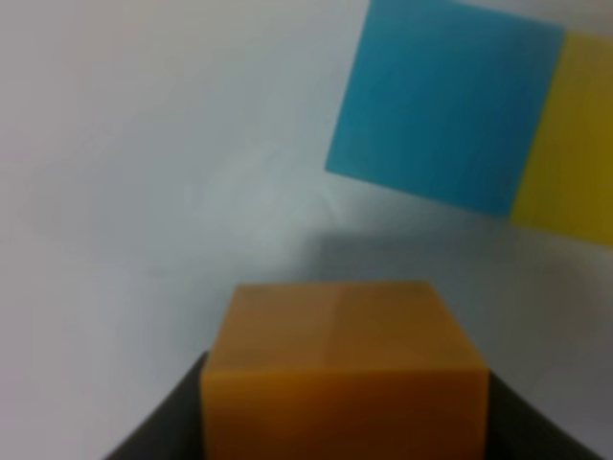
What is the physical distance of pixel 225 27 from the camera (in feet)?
0.558

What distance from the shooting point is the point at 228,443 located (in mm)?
93

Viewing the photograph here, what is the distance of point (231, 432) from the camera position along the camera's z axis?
93 mm

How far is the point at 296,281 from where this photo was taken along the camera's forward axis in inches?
6.75

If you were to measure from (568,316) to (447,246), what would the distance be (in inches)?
1.47

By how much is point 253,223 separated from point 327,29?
5.9 cm

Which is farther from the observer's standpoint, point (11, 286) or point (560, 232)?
point (11, 286)

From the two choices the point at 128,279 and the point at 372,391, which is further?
the point at 128,279

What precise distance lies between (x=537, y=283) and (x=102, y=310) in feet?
0.422

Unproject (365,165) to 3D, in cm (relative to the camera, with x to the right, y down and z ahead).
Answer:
(1.6, -1.9, 16.4)

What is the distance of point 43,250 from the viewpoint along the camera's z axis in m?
0.182

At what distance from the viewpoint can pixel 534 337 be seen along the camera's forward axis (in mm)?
163

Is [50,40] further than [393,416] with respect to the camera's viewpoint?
Yes

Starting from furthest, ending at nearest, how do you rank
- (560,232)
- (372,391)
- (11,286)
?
(11,286) → (560,232) → (372,391)

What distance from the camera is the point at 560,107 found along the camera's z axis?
0.156 meters

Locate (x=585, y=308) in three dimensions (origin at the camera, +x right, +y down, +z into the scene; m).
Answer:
(0.076, 0.021, 0.161)

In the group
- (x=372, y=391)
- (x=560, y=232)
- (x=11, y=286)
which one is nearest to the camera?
(x=372, y=391)

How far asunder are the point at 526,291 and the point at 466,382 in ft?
0.260

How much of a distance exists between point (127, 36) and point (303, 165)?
6.5 centimetres

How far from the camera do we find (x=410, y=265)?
16.7 cm

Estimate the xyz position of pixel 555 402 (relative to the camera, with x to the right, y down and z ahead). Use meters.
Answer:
(0.068, 0.047, 0.164)

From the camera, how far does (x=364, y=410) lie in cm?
9.2
